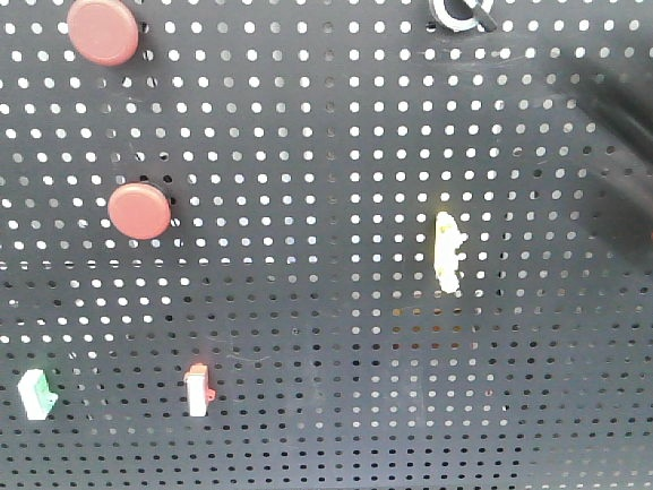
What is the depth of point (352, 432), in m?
0.483
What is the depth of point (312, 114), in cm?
36.3
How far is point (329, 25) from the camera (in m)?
0.342
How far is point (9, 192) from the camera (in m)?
0.378
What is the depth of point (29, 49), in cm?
34.0
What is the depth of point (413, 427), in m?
0.481
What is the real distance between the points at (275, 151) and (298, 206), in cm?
4.2
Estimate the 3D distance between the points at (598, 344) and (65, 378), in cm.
43.3
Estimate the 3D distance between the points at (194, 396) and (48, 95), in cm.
23.8
